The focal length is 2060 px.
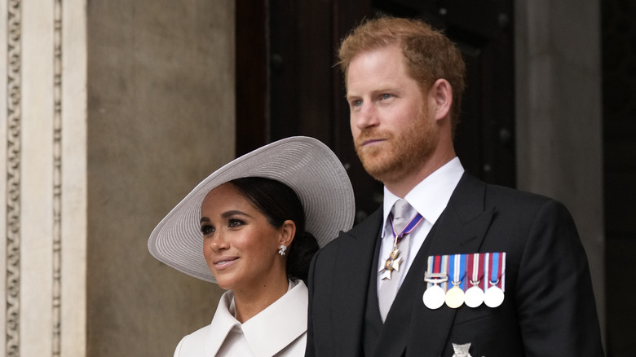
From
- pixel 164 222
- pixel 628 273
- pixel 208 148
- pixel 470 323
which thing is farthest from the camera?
pixel 628 273

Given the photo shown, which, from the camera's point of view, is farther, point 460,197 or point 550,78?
point 550,78

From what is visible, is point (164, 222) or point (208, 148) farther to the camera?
point (208, 148)

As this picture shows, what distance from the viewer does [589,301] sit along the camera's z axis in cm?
470

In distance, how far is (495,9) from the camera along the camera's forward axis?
10.5 metres

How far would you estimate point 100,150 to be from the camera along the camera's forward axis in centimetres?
762

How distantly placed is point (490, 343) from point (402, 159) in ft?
1.87

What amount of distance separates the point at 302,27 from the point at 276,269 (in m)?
2.18

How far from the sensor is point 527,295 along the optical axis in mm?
4695

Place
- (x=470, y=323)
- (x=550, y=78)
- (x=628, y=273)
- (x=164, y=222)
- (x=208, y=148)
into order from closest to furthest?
(x=470, y=323) → (x=164, y=222) → (x=208, y=148) → (x=550, y=78) → (x=628, y=273)

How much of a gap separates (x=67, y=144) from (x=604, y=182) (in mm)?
10507

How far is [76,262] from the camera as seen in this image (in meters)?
7.50

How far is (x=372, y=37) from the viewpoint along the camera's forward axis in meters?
5.20

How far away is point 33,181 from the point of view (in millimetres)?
7832

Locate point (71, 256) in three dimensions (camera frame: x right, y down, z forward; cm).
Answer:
(-90, 28, 752)

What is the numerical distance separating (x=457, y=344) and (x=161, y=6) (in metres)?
3.75

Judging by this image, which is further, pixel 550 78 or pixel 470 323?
pixel 550 78

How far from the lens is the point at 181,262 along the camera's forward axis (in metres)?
7.46

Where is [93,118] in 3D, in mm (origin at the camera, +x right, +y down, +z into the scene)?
(-827, -221, 7594)

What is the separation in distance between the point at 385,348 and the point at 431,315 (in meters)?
0.16

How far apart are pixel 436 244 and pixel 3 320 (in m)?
3.30

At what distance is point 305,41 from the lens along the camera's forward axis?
8.84 meters

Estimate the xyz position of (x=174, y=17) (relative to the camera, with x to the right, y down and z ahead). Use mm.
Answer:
(-577, -646, 8266)
